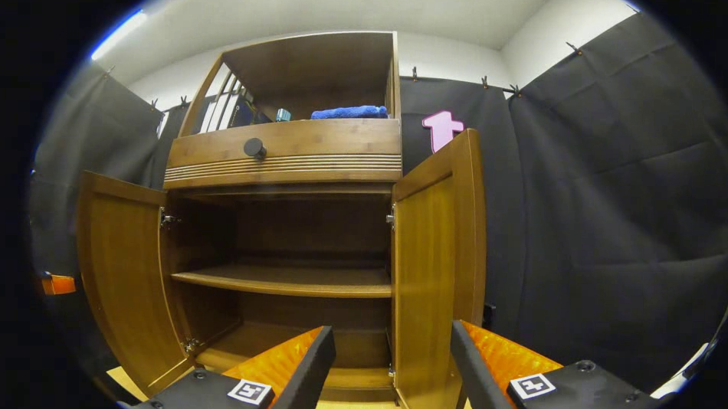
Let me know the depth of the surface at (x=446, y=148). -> 0.236 m
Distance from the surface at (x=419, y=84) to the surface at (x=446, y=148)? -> 1.192 m
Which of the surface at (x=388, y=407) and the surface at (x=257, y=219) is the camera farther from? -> the surface at (x=257, y=219)
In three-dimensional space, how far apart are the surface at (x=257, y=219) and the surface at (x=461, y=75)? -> 2.330 m
